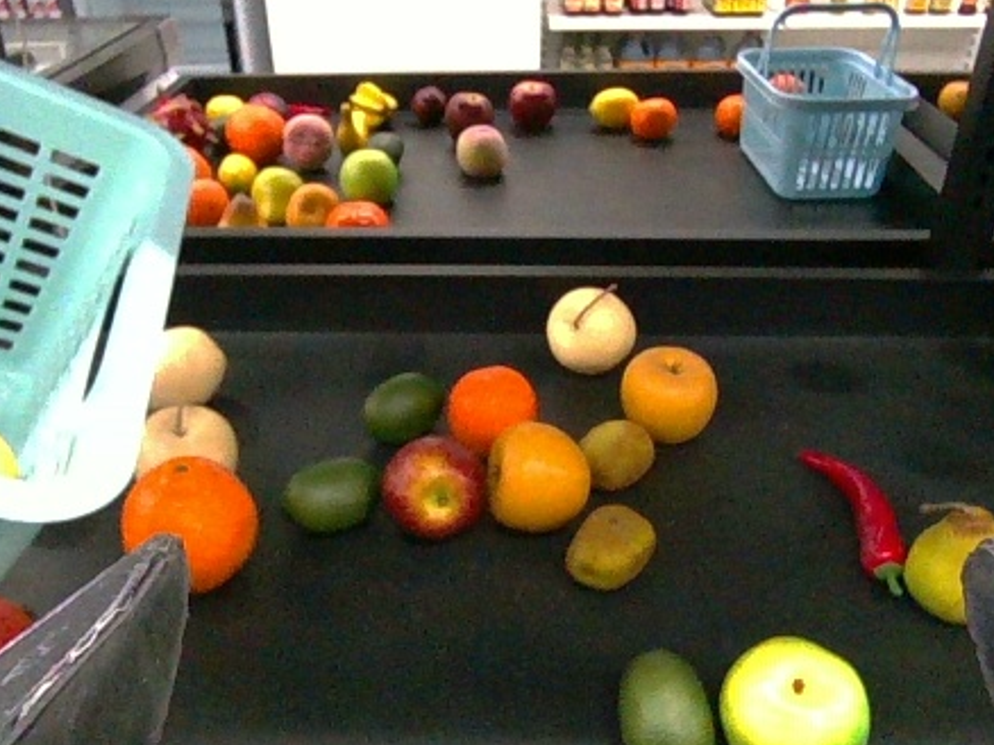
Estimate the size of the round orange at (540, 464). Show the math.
Actual size ≈ 8.6 cm
Edges: (540, 423), (540, 532)
Size in pixels = 532 - 423 = 109 px
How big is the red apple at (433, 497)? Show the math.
Actual size ≈ 8.2 cm
Edges: (433, 434), (433, 539)
Size in pixels = 539 - 434 = 105 px
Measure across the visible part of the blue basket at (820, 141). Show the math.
Actual size ≈ 24.1 cm
Edges: (748, 104), (918, 99)
Size in pixels = sqrt((918 - 748)^2 + (104 - 99)^2) = 170 px
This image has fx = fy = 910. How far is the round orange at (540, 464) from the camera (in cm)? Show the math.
Depth = focal length * actual size / size in pixels = 910 * 8.6 / 109 = 71.8 cm
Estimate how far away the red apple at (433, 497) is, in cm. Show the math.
Depth = focal length * actual size / size in pixels = 910 * 8.2 / 105 = 71.1 cm
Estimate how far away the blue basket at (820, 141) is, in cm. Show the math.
Depth = focal length * actual size / size in pixels = 910 * 24.1 / 170 = 129.0 cm
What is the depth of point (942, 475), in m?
0.785
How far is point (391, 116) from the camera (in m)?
1.661
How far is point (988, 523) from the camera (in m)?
0.626
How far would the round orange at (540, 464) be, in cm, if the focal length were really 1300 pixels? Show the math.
Depth = focal length * actual size / size in pixels = 1300 * 8.6 / 109 = 102.6 cm
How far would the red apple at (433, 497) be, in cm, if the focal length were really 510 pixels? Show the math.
Depth = focal length * actual size / size in pixels = 510 * 8.2 / 105 = 39.8 cm
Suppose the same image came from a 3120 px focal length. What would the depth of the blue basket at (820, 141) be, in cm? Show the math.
Depth = focal length * actual size / size in pixels = 3120 * 24.1 / 170 = 442.3 cm
